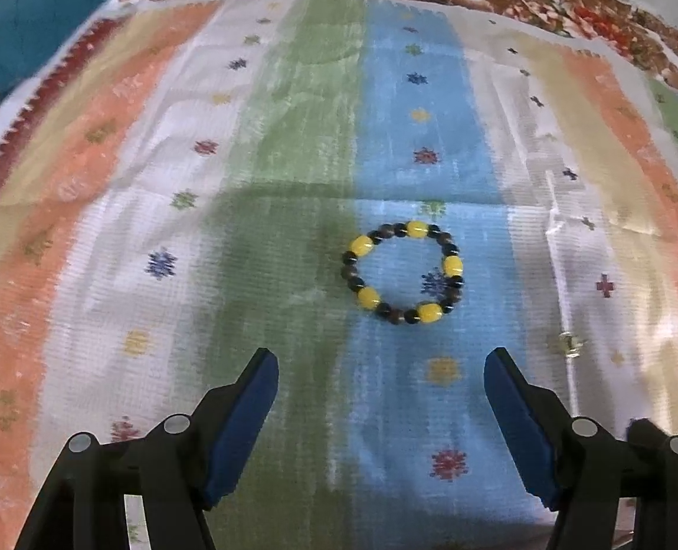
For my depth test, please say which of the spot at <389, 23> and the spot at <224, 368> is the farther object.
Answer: The spot at <389, 23>.
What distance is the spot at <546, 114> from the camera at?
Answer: 12.8 inches.
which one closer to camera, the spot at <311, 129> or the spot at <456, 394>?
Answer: The spot at <456, 394>.
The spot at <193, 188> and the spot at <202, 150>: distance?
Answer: 1.6 inches.
